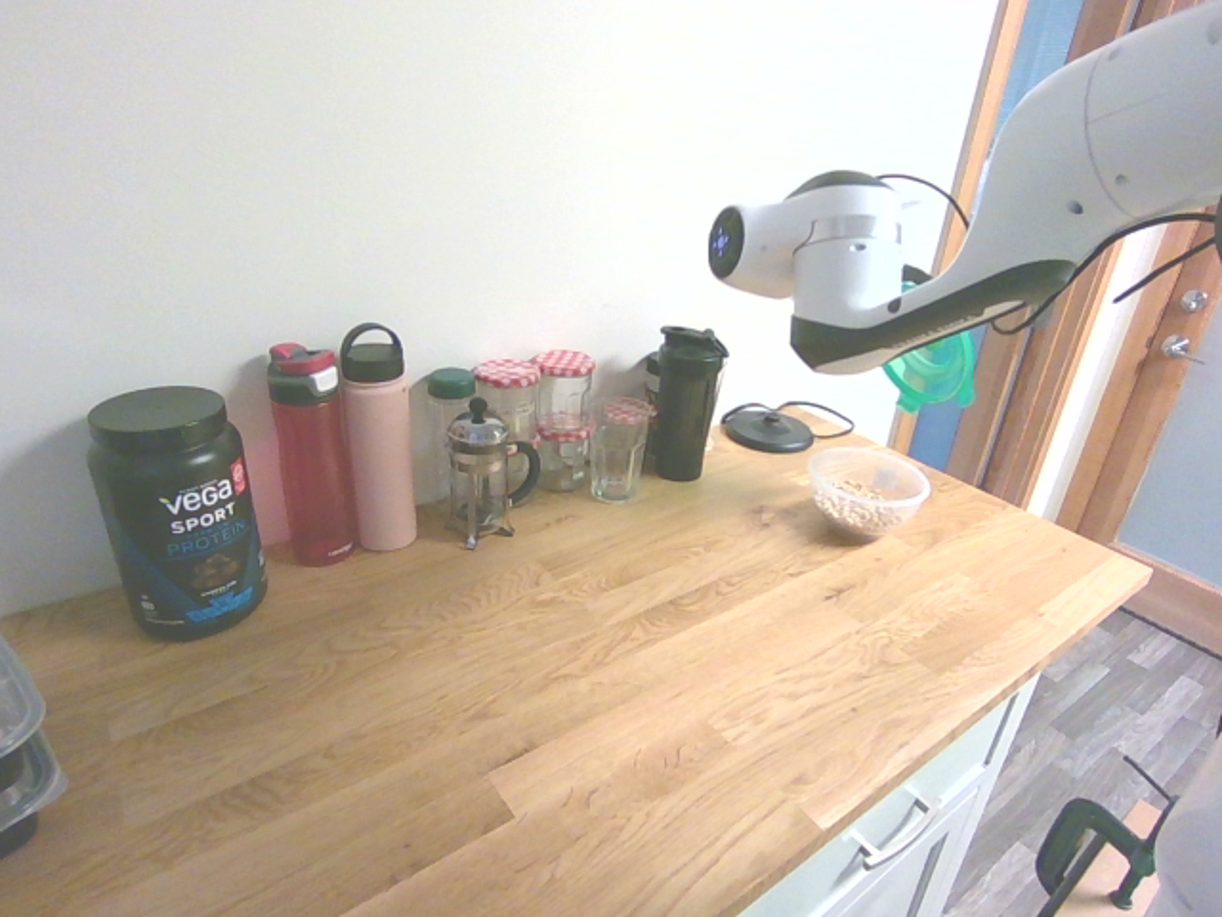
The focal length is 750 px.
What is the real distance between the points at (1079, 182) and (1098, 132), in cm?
3.0
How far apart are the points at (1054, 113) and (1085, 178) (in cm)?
4.4
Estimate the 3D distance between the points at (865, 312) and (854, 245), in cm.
6.1
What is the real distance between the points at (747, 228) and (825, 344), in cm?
13.5
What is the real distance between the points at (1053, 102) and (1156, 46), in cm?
5.7
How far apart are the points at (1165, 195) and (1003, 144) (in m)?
0.103
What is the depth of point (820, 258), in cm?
66.2
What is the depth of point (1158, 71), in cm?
40.3
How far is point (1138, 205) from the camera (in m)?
0.443
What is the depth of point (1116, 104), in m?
0.421
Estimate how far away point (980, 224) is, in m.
0.518
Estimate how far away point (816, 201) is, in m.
0.664
